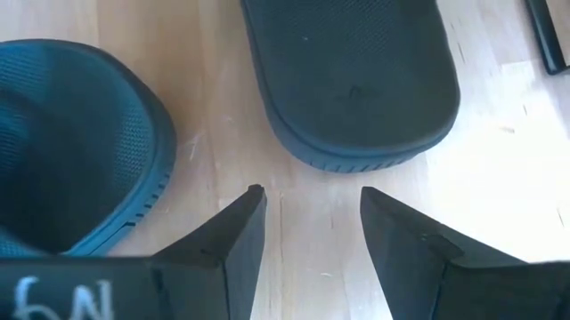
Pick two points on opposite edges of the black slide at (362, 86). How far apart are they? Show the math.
Real size ~ 7.9 cm
Edges: (258, 86), (458, 86)
Apparent size = 458 - 258 = 200 px
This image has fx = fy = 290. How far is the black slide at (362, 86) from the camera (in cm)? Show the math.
Distance = focal length * real size / apparent size = 290 * 7.9 / 200 = 11.5 cm
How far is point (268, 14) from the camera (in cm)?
11.7
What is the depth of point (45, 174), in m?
0.10
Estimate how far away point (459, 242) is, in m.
0.07
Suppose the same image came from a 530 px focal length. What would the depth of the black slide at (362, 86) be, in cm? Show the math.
Distance = focal length * real size / apparent size = 530 * 7.9 / 200 = 20.9 cm
